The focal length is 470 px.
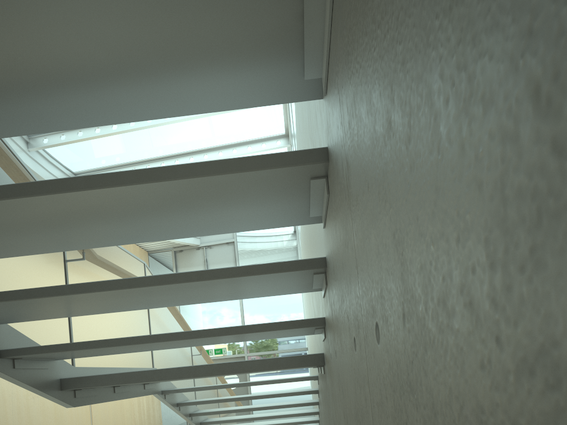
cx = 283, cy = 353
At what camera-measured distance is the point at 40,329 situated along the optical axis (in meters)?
2.57

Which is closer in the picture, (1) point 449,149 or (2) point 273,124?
(1) point 449,149

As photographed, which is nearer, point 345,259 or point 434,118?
point 434,118

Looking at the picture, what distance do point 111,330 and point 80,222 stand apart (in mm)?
2241

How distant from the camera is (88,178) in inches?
46.6

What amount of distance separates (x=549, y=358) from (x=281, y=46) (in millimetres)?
987

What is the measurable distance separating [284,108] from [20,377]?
7727 millimetres

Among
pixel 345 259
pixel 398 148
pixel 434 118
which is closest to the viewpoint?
pixel 434 118

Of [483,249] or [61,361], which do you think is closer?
[483,249]

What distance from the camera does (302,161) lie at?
116 cm

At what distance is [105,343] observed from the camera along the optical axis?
7.08ft

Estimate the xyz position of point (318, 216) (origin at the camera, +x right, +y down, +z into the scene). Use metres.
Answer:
(0.11, -0.45, 1.54)

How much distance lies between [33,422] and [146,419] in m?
5.41

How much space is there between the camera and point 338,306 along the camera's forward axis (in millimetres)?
1297

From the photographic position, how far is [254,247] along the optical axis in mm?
14632

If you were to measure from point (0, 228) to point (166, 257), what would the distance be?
13925mm

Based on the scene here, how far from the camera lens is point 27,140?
26.0 feet

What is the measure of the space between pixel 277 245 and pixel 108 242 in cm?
1333

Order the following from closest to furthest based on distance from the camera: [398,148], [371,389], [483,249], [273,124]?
[483,249] → [398,148] → [371,389] → [273,124]

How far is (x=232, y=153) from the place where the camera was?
9539mm

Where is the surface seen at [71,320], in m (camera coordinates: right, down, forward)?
(-1.32, -0.20, 2.92)

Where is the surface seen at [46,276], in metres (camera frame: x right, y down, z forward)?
(-1.36, -0.44, 2.70)

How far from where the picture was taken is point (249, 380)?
1446 cm
